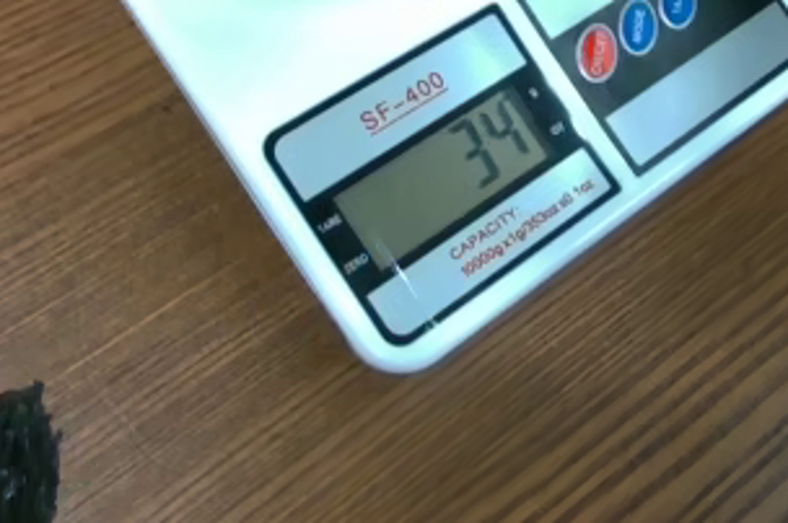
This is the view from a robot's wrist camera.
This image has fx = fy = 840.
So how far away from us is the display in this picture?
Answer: 7.9 in
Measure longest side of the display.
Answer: 1.9 in
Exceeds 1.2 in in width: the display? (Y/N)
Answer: N
